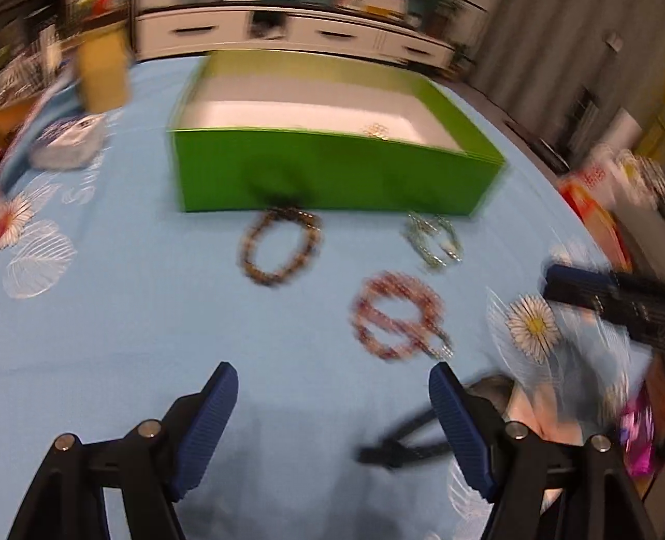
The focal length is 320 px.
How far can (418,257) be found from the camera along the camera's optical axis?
0.253 metres

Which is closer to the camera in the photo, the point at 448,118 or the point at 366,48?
the point at 448,118

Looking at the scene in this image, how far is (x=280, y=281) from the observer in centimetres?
21.1

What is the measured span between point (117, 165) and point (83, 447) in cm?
27.9

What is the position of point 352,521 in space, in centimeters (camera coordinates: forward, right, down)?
(13.0, 1.1, 13.4)

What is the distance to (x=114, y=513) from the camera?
9.9cm

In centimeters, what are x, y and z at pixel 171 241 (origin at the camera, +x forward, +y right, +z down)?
(21.1, -11.7, -2.2)

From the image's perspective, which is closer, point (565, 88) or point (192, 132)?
point (192, 132)

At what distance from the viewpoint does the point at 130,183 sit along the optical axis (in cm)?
23.6

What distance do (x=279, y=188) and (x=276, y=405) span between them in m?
0.155

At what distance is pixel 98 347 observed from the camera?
0.153m

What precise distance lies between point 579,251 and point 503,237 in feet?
0.533

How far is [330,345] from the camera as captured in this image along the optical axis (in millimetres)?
192

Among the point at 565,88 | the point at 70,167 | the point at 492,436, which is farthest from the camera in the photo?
the point at 565,88

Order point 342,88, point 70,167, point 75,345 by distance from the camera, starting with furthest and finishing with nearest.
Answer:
point 342,88 → point 70,167 → point 75,345

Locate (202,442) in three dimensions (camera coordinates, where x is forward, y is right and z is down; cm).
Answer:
(7.5, -3.7, 4.9)

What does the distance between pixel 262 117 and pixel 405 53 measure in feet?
6.752

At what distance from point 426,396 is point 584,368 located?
0.623 feet

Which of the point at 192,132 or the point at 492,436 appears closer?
the point at 492,436

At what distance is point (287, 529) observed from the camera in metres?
0.122

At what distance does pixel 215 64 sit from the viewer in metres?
0.299

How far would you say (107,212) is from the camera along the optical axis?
0.212 meters

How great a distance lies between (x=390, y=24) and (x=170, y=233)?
214.5 cm
